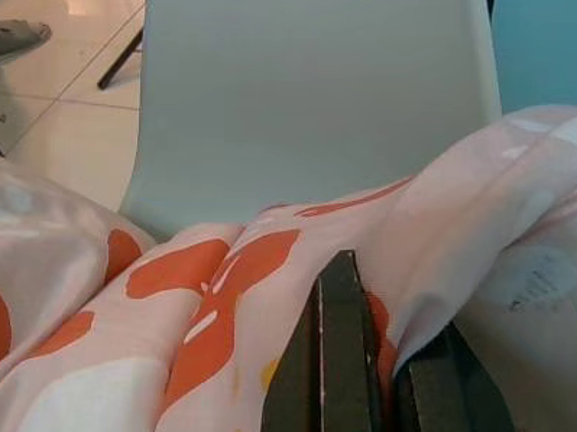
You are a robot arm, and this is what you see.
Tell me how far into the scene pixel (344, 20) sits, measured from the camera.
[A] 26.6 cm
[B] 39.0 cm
B
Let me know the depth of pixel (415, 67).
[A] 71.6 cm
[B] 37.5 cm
B
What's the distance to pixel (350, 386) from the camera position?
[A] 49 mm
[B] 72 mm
B
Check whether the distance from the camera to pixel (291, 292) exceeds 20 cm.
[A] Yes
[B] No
B
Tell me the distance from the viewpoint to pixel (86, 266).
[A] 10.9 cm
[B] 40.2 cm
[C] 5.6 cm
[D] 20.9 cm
D
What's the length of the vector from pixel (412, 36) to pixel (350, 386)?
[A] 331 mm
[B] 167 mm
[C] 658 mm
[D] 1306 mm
A
